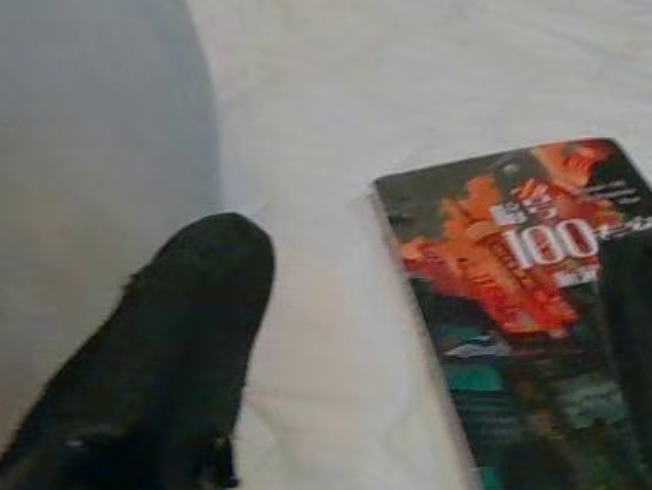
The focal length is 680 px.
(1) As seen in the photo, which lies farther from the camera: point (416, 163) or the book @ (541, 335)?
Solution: point (416, 163)
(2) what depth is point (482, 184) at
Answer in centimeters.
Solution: 37 centimeters
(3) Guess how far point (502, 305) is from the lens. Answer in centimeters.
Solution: 32 centimeters
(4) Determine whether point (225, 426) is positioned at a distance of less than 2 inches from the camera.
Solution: no
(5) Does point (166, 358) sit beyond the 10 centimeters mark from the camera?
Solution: no
